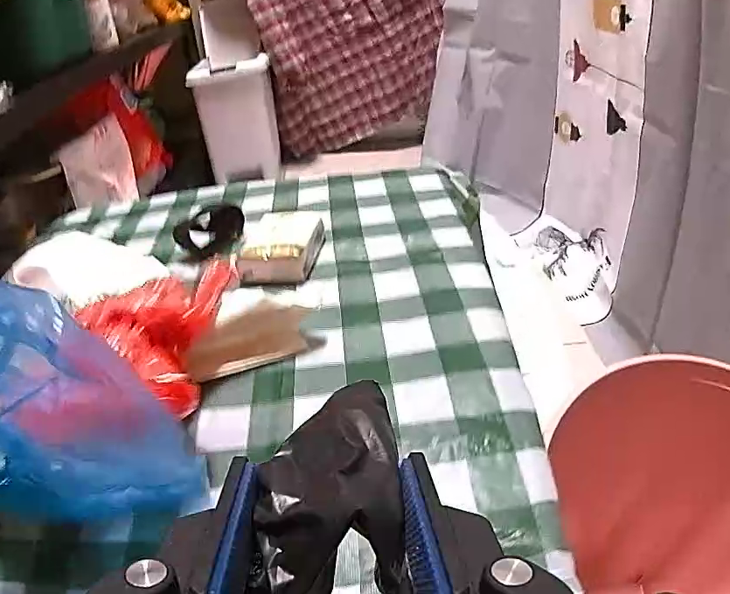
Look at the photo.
Question: For the spot at 424,294 and the spot at 148,117, which is farther from the camera?
a. the spot at 148,117
b. the spot at 424,294
Answer: a

Question: Range to the spot at 500,449?
a. 122 mm
b. 261 mm
c. 561 mm
Answer: b

Question: Camera-wise, the spot at 436,326 or the spot at 65,161, which is closer?
a. the spot at 436,326
b. the spot at 65,161
Answer: a

Question: Identify the one closer to the camera: the spot at 168,81 or the spot at 557,508.
a. the spot at 168,81
b. the spot at 557,508
Answer: b

Question: Checking: how far is the spot at 148,117 from the spot at 500,449?
a. 1149 mm
b. 2396 mm
c. 1659 mm
Answer: a

Question: For the log: distance between the spot at 436,326 and the spot at 65,161?
a. 700 mm
b. 354 mm
Answer: a

